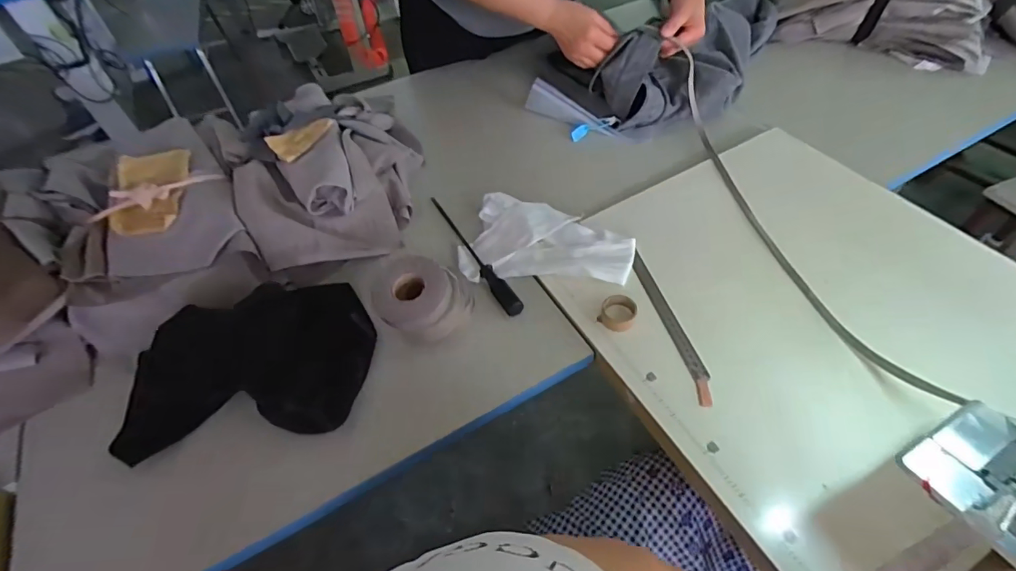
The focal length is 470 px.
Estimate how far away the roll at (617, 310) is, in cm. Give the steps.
Edges: (599, 313), (637, 313)
Real size ≈ 4.9 cm
Size in pixels = 637 - 599 = 38 px
Distance from the camera = focal length · real size / size in pixels = 470 · 4.9 / 38 = 60.6 cm
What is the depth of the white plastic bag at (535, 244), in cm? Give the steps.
Edges: (457, 246), (635, 251)
Real size ≈ 26.2 cm
Size in pixels = √((635 - 457)² + (251 - 246)²) = 178 px
Distance from the camera = focal length · real size / size in pixels = 470 · 26.2 / 178 = 69.2 cm
